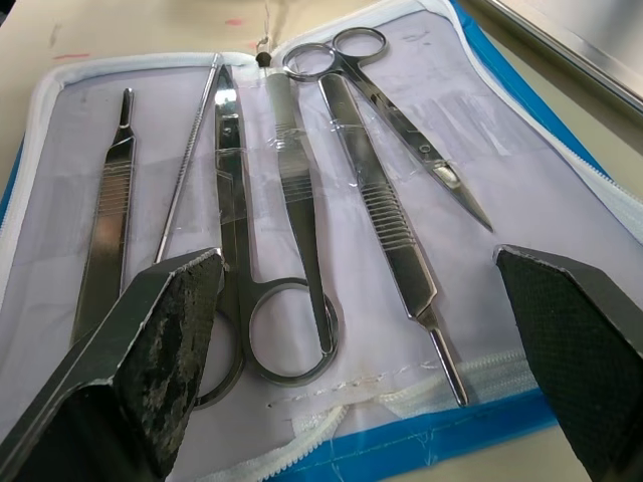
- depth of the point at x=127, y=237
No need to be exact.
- Around 5 inches.
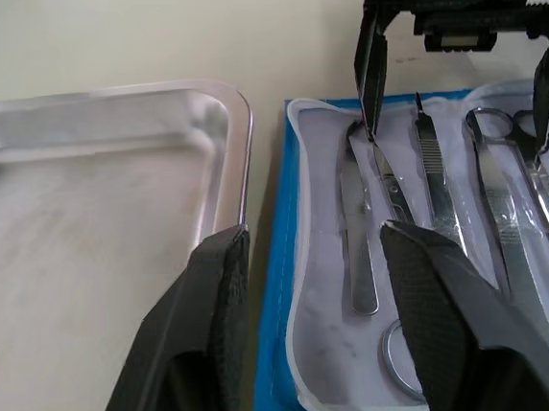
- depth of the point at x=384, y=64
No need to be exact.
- Around 8 inches.
